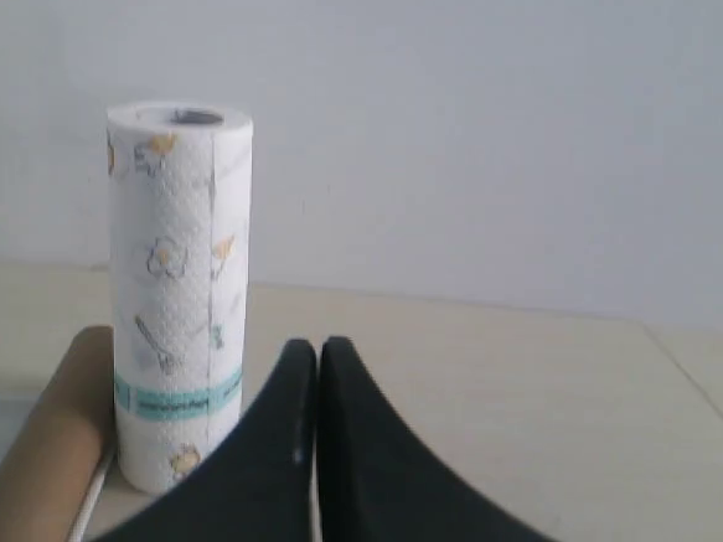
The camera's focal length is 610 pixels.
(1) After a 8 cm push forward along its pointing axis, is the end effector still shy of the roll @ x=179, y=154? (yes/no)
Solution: yes
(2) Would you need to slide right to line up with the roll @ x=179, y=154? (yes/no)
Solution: no
